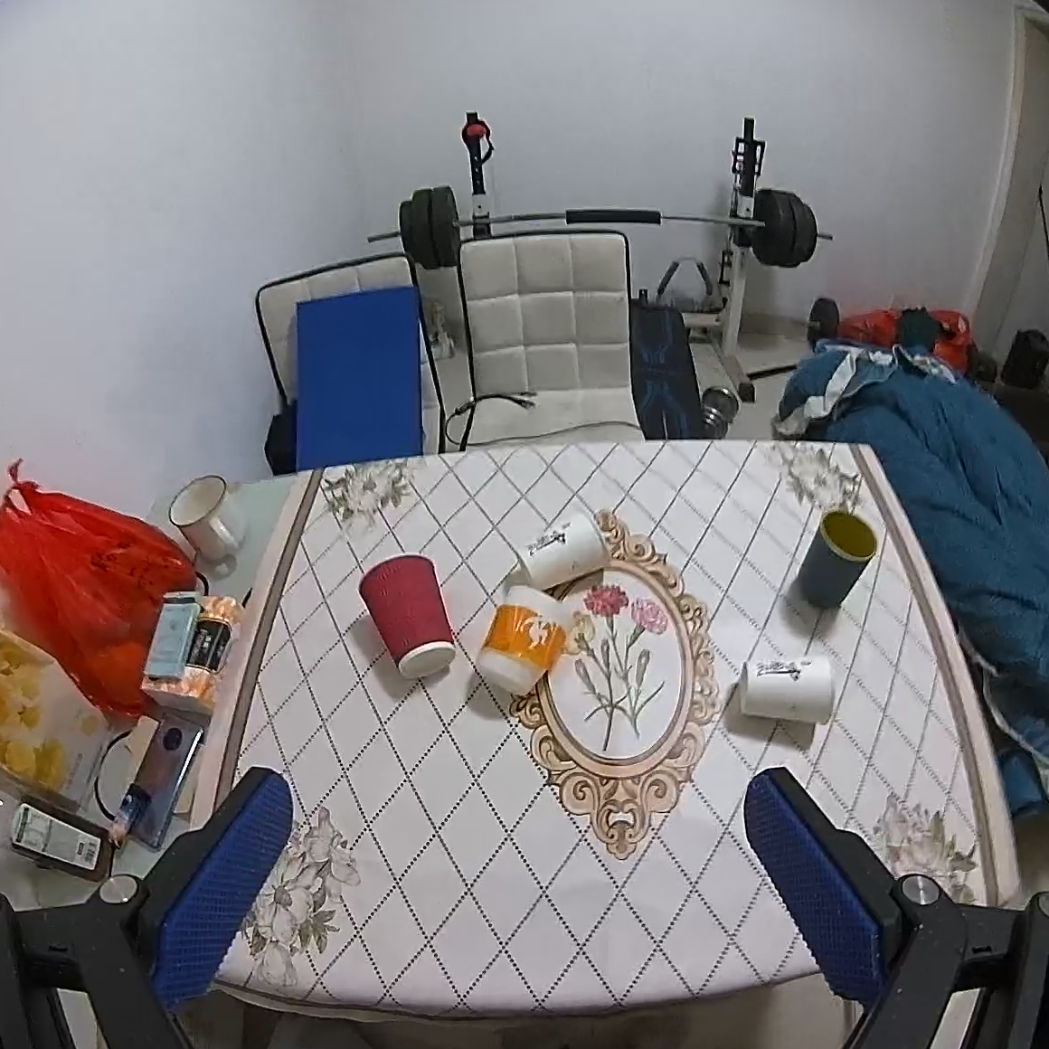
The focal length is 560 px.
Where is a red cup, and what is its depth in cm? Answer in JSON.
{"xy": [402, 592], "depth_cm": 56.0}
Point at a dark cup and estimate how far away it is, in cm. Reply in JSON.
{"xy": [845, 543], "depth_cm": 54.2}
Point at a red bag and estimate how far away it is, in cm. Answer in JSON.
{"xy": [86, 571], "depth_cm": 51.5}
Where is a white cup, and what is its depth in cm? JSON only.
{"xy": [206, 515], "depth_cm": 64.5}
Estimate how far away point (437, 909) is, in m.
0.450
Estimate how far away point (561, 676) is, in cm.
57.4
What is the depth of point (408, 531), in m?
0.707
